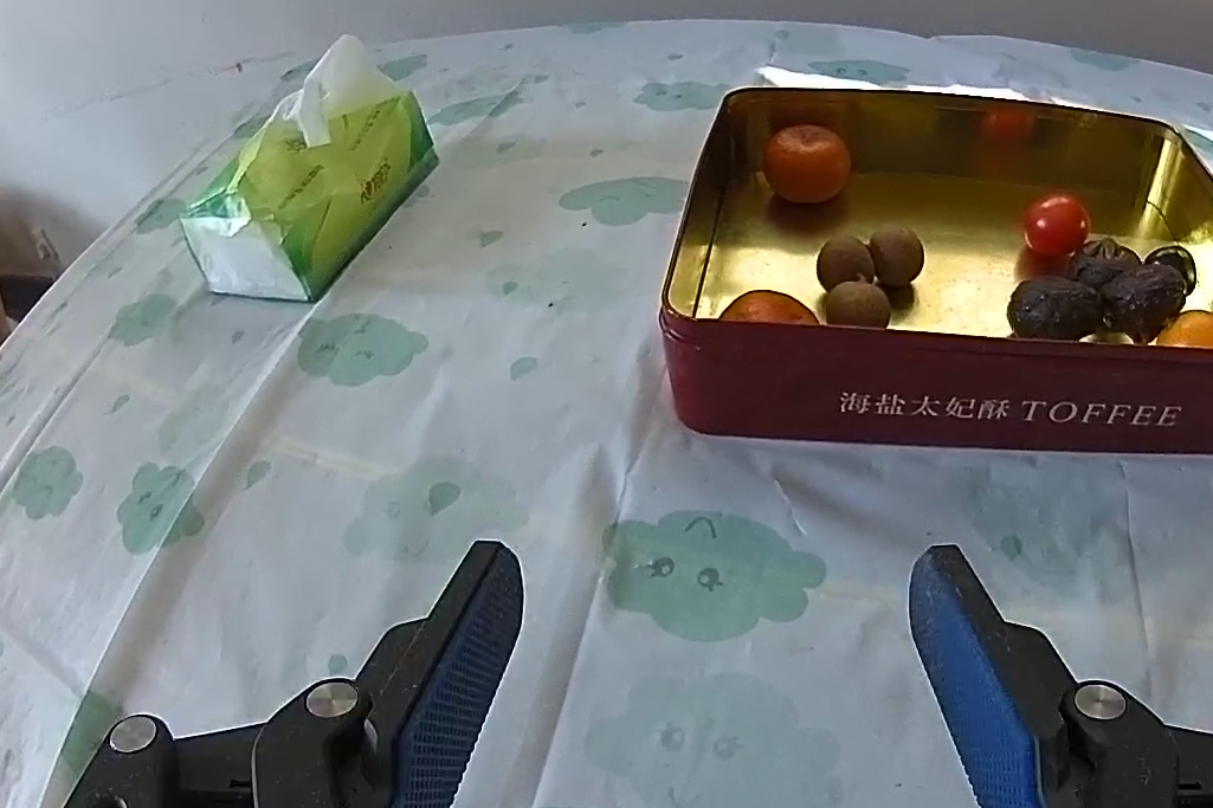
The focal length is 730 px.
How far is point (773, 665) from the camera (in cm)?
19.3
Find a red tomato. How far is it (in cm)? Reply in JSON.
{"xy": [1053, 221], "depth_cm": 29.5}
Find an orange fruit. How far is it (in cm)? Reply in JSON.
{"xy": [804, 162], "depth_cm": 33.3}
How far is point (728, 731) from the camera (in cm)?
18.0
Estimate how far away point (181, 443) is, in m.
0.267
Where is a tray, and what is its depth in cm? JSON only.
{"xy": [955, 168], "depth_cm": 35.6}
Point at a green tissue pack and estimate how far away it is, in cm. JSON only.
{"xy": [337, 157], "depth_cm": 33.9}
